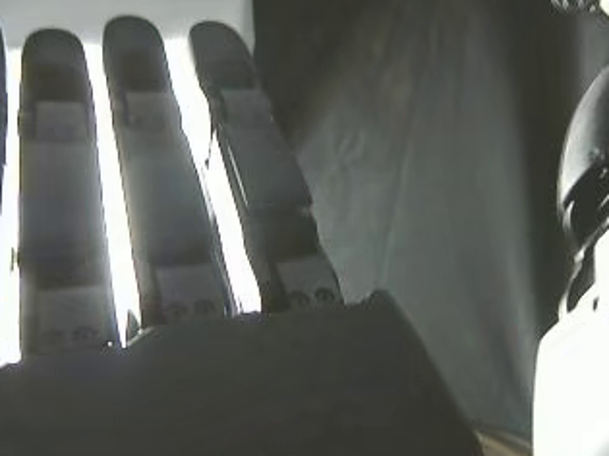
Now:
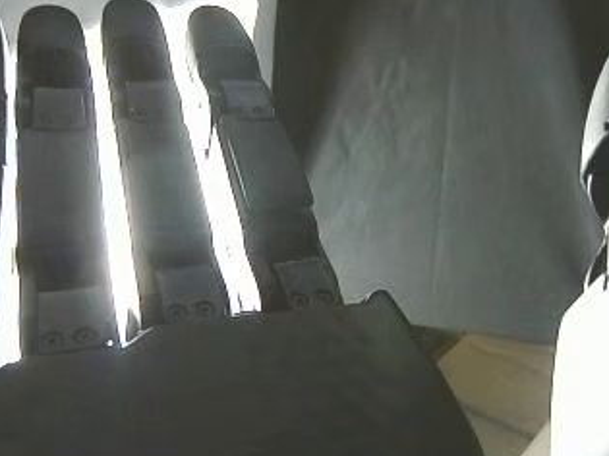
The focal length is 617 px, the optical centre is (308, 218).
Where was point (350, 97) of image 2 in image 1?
[308, 157]
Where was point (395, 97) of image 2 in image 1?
[351, 163]
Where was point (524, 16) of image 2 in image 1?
[481, 104]
